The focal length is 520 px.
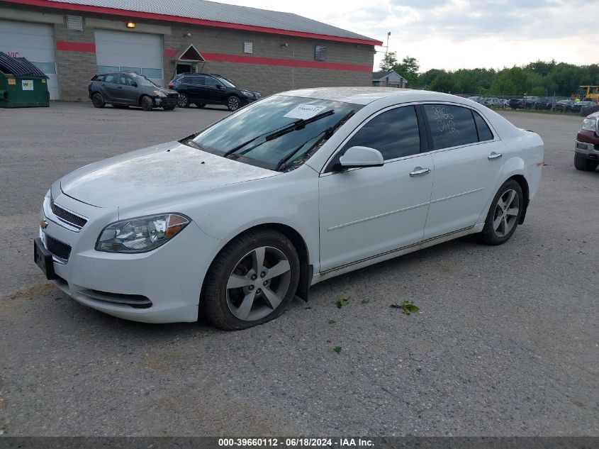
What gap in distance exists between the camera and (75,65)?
25500 mm

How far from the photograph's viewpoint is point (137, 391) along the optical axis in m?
2.83

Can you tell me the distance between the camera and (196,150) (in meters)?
4.32

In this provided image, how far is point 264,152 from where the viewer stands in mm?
3977

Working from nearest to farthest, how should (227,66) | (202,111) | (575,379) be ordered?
(575,379)
(202,111)
(227,66)

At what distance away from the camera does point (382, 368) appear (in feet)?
10.4

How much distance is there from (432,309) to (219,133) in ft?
7.63

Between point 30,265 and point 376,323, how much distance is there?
9.62ft

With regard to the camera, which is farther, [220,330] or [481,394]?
[220,330]

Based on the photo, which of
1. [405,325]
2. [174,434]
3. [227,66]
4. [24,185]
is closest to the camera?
[174,434]

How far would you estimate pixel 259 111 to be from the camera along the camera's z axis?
15.4 feet

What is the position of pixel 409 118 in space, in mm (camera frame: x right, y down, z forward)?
(938, -908, 4480)

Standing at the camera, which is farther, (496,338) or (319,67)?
(319,67)

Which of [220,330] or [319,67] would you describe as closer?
[220,330]

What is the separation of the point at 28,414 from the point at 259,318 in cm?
151

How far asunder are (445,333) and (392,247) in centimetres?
96

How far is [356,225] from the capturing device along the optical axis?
4.01 meters

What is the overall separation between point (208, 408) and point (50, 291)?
1923mm

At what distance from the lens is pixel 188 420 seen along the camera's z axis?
2.62 m

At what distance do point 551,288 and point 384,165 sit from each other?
1853 millimetres

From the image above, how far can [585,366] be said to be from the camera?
130 inches

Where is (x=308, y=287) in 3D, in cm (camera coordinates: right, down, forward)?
(6, 46, 386)

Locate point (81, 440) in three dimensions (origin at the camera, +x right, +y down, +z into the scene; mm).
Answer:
(-1017, 1007, 2445)
